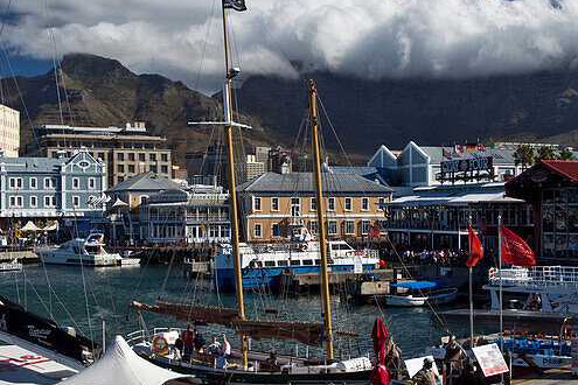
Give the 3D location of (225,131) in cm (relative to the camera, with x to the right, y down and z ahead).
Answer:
(-265, -257, 3317)

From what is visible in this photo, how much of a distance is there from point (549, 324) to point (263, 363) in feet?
67.7

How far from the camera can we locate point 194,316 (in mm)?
28434

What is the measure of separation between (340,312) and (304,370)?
108 feet

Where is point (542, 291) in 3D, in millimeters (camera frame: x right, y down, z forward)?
(14658, 5715, 44680)

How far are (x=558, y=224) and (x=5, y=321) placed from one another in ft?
171

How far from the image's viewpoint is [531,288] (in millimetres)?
45410

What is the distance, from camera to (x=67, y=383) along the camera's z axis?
1338 centimetres

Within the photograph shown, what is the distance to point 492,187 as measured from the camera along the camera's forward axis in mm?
75388

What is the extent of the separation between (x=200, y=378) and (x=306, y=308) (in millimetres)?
33700

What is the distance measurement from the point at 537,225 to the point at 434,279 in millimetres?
9364

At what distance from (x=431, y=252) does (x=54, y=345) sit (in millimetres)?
56396

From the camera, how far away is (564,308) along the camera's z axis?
41624 mm

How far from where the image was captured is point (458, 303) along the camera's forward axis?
57248mm

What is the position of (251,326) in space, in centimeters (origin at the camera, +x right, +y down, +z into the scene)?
(-128, 463, 2687)

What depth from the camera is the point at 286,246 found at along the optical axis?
240ft

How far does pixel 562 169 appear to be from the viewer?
194ft

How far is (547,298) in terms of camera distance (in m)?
44.3
